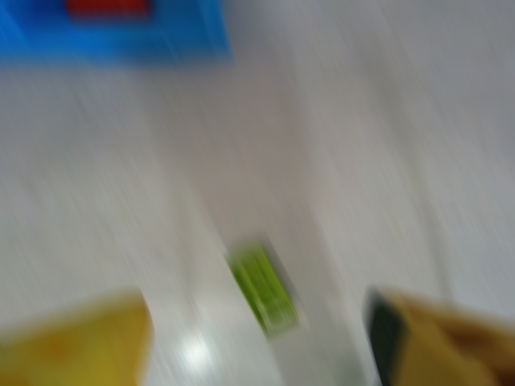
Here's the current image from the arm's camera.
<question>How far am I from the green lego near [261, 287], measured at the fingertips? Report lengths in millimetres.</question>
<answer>177 millimeters.</answer>
